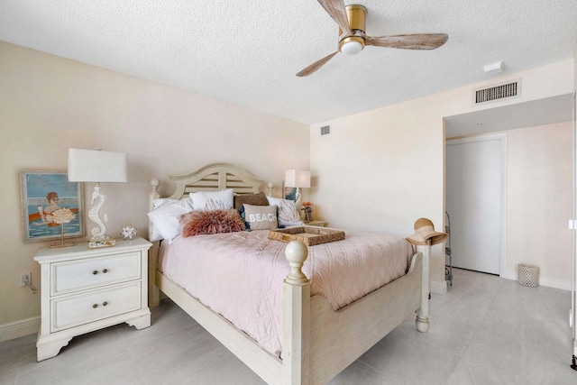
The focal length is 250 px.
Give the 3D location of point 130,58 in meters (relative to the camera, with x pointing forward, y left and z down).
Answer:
(2.29, 1.43, -1.21)

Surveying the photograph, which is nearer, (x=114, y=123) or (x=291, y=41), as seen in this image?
(x=291, y=41)

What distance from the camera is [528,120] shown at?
3061 millimetres

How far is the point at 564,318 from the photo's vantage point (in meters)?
2.36

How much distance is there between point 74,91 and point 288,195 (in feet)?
9.30

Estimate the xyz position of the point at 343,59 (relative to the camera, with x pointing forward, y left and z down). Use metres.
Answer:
(2.31, -0.50, -1.21)

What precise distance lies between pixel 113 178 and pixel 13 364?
1425 mm

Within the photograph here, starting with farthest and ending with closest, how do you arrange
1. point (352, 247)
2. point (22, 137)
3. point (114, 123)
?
point (114, 123) > point (22, 137) > point (352, 247)

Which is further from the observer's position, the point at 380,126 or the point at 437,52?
the point at 380,126

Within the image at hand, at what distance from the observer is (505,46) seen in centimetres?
209

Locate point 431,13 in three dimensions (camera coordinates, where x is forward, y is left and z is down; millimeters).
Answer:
(1724, -969, -1210)

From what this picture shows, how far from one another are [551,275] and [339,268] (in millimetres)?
3536

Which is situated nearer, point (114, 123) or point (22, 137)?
point (22, 137)

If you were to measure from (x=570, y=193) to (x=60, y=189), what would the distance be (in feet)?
18.1

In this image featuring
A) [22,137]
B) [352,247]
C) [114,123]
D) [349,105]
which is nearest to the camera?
[352,247]

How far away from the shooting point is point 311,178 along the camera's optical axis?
4.58m

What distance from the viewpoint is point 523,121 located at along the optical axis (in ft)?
10.2

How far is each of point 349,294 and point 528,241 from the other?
3380mm

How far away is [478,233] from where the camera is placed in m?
3.79

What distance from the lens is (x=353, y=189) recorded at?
156 inches

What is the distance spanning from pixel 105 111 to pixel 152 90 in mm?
533

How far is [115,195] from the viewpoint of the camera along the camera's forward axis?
256 centimetres

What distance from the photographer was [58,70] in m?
2.26
